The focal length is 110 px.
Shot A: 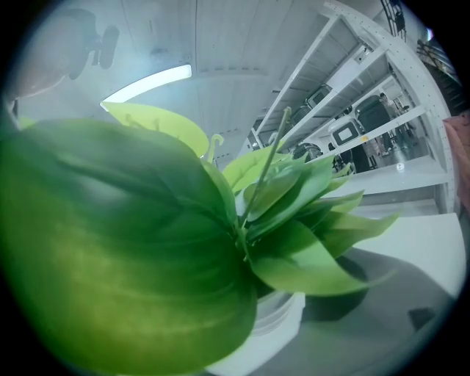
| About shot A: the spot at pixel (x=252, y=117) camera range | 108.2 inches |
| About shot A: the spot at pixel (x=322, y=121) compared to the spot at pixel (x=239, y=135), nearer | the spot at pixel (x=322, y=121) |
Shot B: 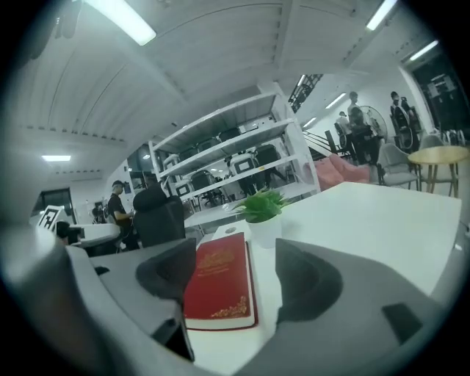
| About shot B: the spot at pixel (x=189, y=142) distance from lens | 66.2 inches |
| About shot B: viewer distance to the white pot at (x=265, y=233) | 10.9 inches |
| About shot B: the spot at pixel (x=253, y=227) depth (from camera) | 11.3 inches |
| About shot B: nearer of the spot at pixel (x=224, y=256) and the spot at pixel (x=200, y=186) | the spot at pixel (x=224, y=256) |
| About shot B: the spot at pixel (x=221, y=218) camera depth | 52.5 inches |
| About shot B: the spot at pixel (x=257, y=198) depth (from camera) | 11.2 inches |
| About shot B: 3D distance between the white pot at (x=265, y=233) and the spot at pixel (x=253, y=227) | 1.5 inches |
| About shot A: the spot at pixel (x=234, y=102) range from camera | 82.0 inches |
